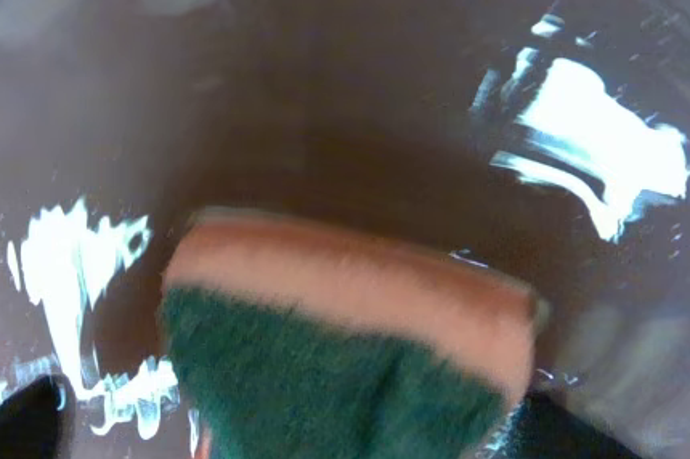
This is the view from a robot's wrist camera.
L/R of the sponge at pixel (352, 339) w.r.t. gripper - right
